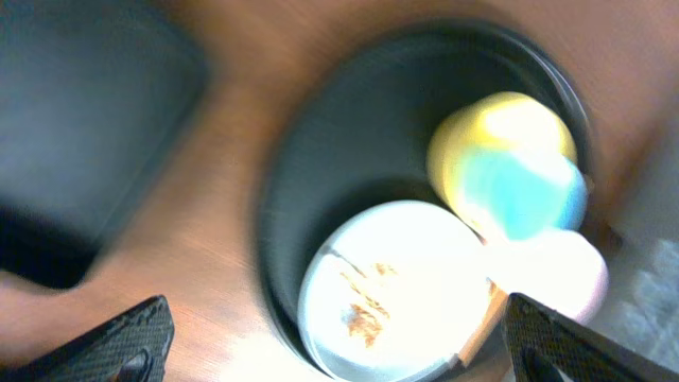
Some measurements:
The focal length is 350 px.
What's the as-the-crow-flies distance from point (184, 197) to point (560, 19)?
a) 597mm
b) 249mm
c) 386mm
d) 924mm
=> c
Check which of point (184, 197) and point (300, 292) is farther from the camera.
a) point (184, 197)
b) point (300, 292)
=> b
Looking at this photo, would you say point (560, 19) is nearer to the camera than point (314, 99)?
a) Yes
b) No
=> b
